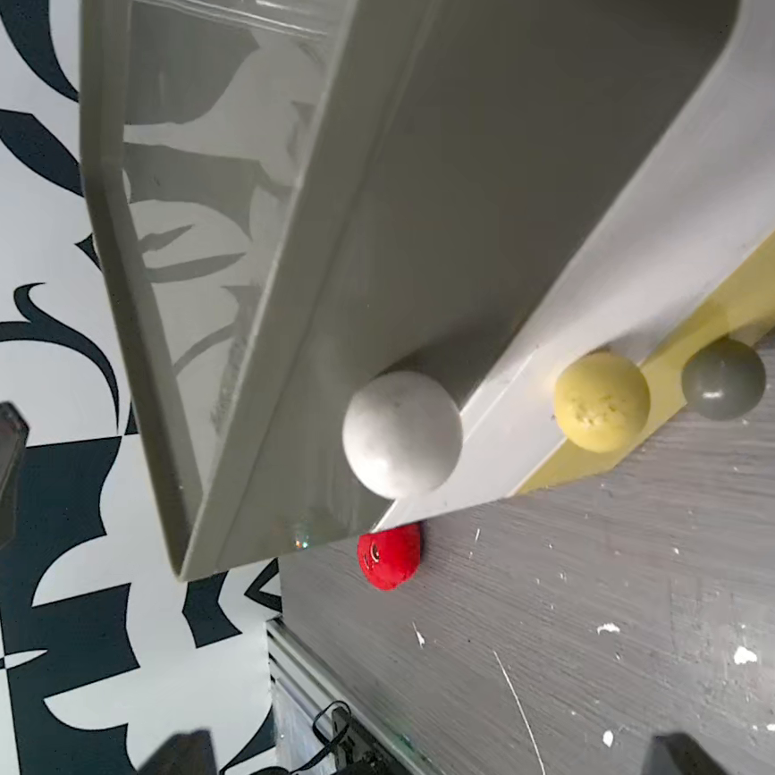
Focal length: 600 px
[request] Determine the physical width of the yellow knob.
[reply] 2.8 centimeters
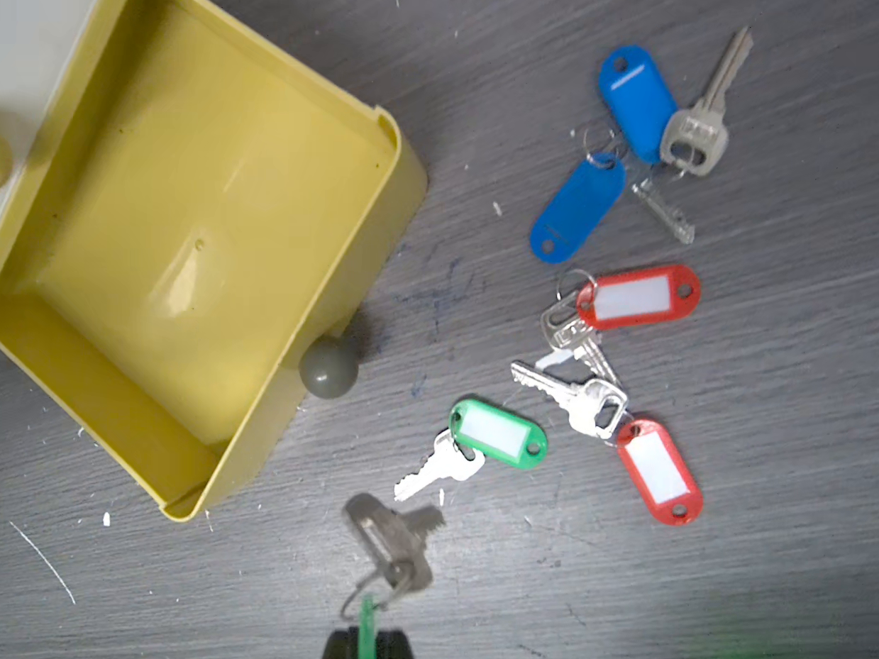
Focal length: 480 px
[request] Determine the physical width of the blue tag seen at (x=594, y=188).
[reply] 2.2 centimeters
